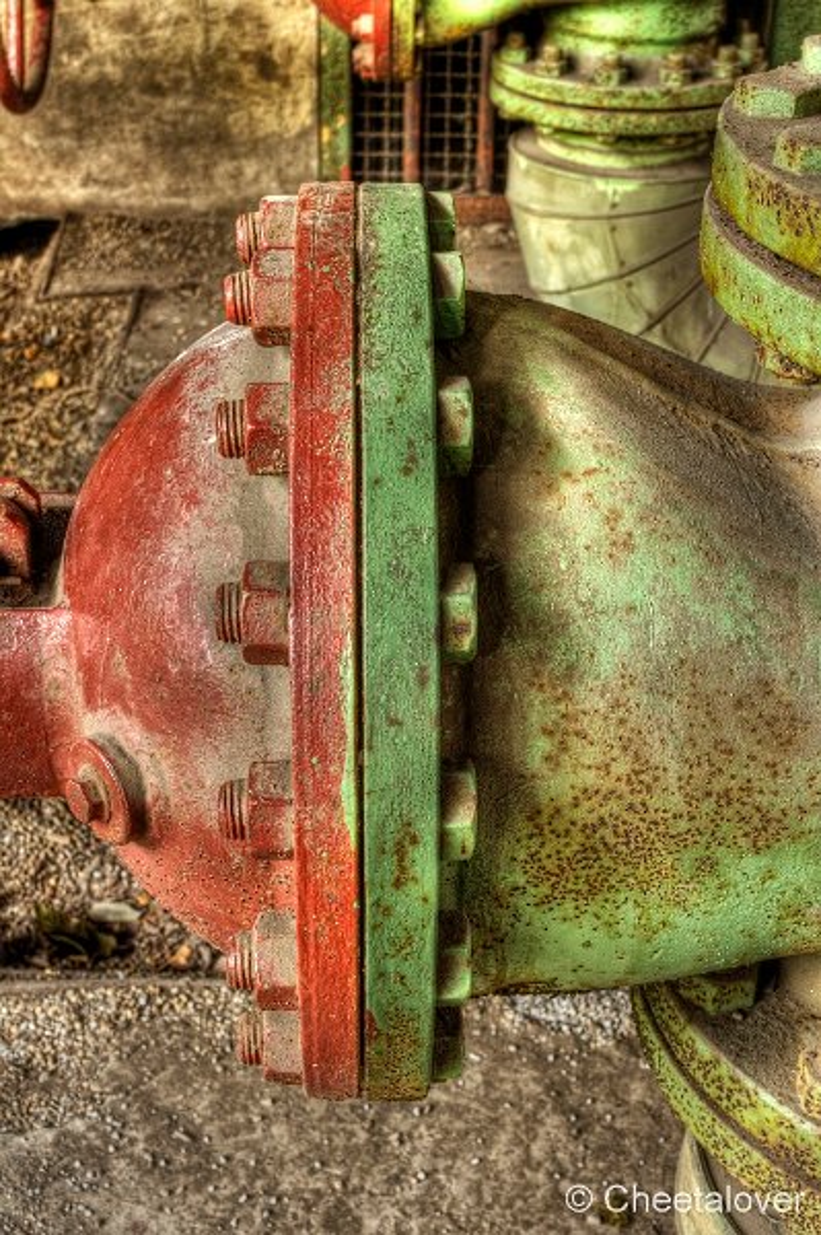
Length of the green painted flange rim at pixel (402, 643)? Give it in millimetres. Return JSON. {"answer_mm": 394}
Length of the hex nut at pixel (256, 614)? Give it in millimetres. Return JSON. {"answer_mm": 44}
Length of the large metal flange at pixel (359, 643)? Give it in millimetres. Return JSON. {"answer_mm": 397}
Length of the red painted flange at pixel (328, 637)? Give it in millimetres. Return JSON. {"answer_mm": 392}
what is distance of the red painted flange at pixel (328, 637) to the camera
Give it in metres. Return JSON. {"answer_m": 1.125}
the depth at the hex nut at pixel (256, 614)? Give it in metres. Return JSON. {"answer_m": 1.148}
